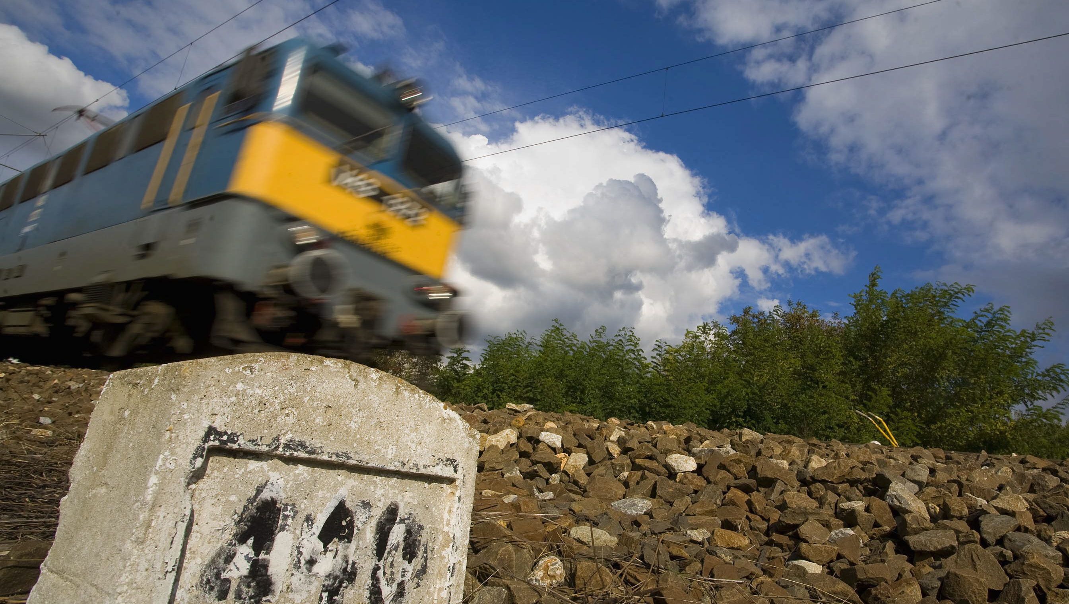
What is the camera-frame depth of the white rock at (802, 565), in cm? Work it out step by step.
Opposite edges: (785, 562), (823, 572)
True size parallel to the image plane ≈ 24.0 cm
Size in the image = √((823 - 785)² + (572 - 562)²) = 39 px
Focal length ≈ 610 px
Distance = focal length · true size / size in the image = 610 · 24.0 / 39 = 375.4 cm
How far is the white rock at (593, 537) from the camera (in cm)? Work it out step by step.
Opposite edges: (569, 532), (617, 542)
True size parallel to the image plane ≈ 30.2 cm
Size in the image = √((617 - 569)² + (542 - 532)²) = 49 px
Distance = focal length · true size / size in the image = 610 · 30.2 / 49 = 376.0 cm
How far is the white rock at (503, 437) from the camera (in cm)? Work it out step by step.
Opposite edges: (485, 447), (518, 433)
True size parallel to the image plane ≈ 35.5 cm
Size in the image = √((518 - 485)² + (447 - 433)²) = 36 px
Distance = focal length · true size / size in the image = 610 · 35.5 / 36 = 601.5 cm
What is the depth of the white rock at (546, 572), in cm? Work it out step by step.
Opposite edges: (527, 577), (564, 577)
True size parallel to the image plane ≈ 19.5 cm
Size in the image = 564 - 527 = 37 px
Distance = focal length · true size / size in the image = 610 · 19.5 / 37 = 321.5 cm
